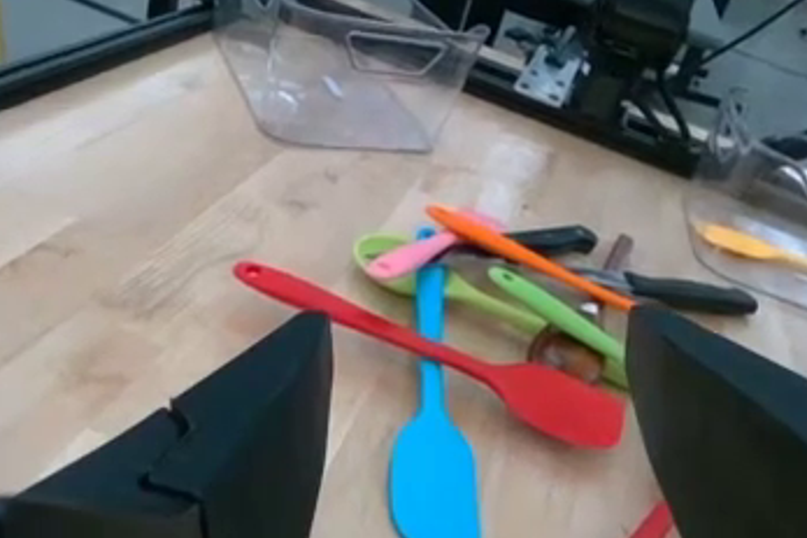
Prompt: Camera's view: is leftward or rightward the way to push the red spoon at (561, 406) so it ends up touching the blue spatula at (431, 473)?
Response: leftward

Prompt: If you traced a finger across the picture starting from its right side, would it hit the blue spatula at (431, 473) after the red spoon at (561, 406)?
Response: yes

